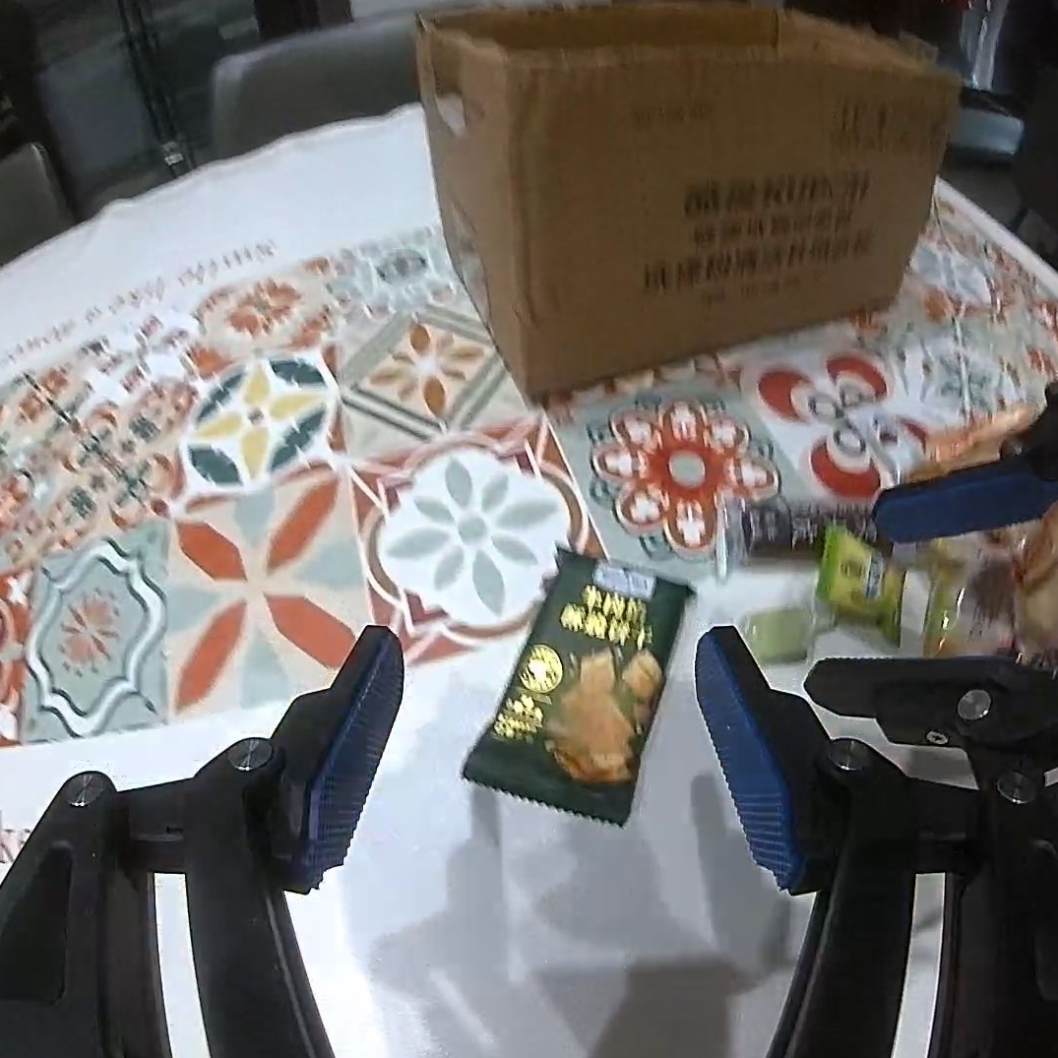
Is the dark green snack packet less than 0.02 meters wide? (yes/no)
no
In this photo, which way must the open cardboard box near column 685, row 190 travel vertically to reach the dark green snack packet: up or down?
down
